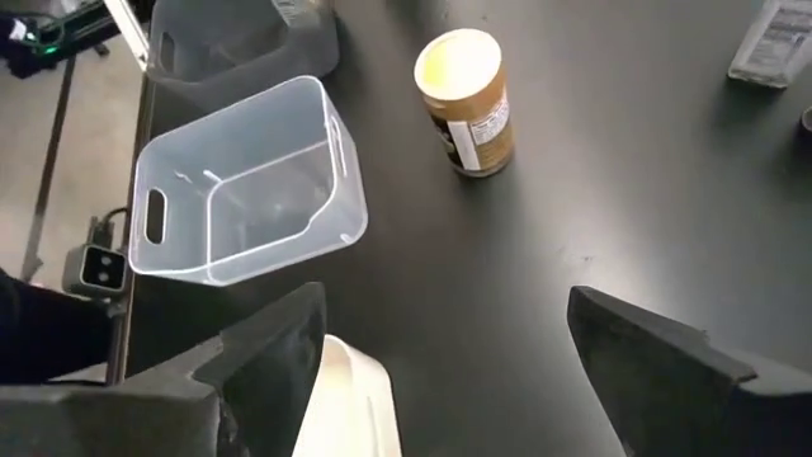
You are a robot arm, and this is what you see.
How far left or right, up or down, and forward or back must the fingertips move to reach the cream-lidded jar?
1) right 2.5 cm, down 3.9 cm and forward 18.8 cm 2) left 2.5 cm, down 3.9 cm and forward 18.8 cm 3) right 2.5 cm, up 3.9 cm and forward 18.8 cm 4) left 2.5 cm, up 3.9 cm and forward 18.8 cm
3)
